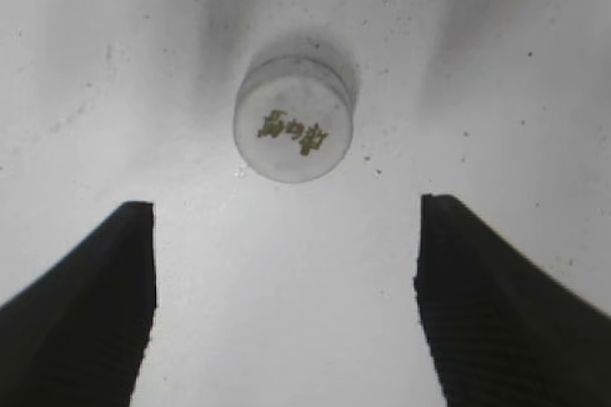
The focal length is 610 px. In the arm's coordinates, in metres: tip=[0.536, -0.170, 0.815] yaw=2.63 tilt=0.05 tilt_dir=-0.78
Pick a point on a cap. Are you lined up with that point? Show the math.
Cap: at (294, 126)
Spot straight below the gripper: (293, 160)
Gap right in the picture ~ 0.000 m
Gap up in the picture ~ 0.009 m
Picture right, in the arm's axes = (cos(yaw), sin(yaw)) = (cos(2.63), sin(2.63)) = (-0.872, 0.490)
Picture up, in the arm's axes = (-sin(yaw), cos(yaw)) = (-0.490, -0.872)
Move = gap right * picture right + gap up * picture up = 0.000 * (-0.872, 0.490) + 0.009 * (-0.490, -0.872) = (-0.004, -0.008) m
Goal = tip + move = (0.536, -0.170) + (-0.004, -0.008) = (0.532, -0.178) m
Distance to move = sqrt((-0.004)**2 + (-0.008)**2) = 0.009 m
Lined up (within 0.02 m)? 0.009 < 0.02, so yes
